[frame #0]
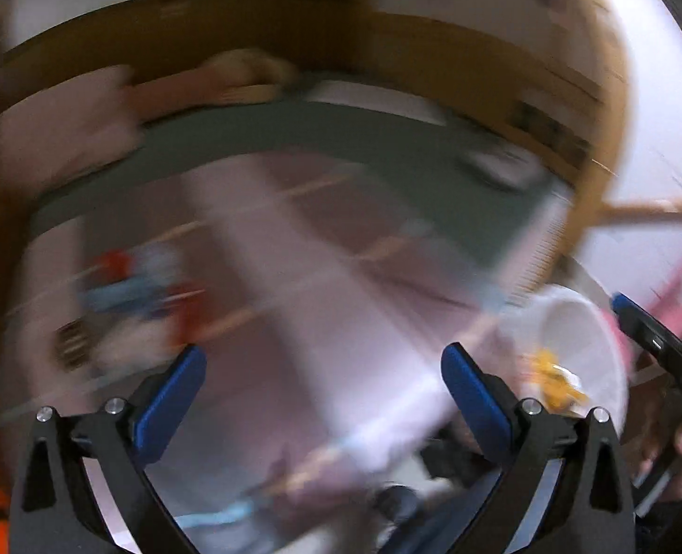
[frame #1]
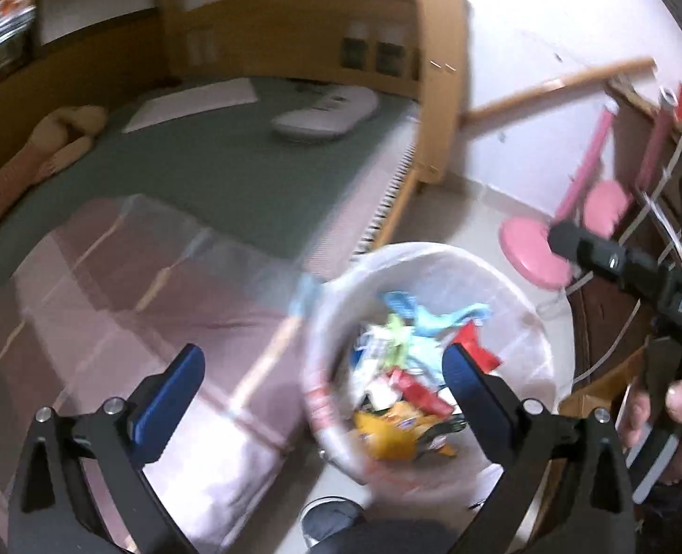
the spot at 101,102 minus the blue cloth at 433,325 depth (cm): 47
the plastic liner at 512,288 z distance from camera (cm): 31
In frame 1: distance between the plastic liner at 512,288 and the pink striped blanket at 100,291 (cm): 58
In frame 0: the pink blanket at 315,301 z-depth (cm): 38
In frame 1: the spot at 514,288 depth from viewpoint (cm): 31
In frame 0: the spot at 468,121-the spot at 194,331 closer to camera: spot at 194,331
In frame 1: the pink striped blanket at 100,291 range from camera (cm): 33
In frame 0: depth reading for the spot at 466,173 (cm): 72
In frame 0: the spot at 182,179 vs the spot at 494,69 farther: spot at 494,69
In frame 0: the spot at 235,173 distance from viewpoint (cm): 56
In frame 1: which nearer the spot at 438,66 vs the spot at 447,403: spot at 447,403
